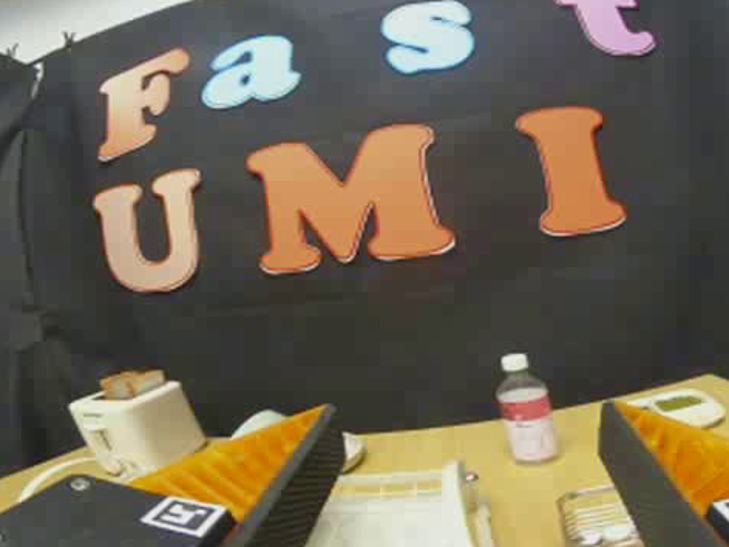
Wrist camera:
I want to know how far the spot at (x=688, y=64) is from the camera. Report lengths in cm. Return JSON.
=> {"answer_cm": 74.8}
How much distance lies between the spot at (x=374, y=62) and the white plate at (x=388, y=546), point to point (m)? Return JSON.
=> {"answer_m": 0.872}
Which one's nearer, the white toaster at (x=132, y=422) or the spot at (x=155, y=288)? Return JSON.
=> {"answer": "white toaster at (x=132, y=422)"}
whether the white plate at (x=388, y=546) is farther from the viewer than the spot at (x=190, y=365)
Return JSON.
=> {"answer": false}
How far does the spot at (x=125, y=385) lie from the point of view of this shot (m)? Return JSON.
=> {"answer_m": 0.696}
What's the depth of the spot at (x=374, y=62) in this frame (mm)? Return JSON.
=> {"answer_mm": 867}
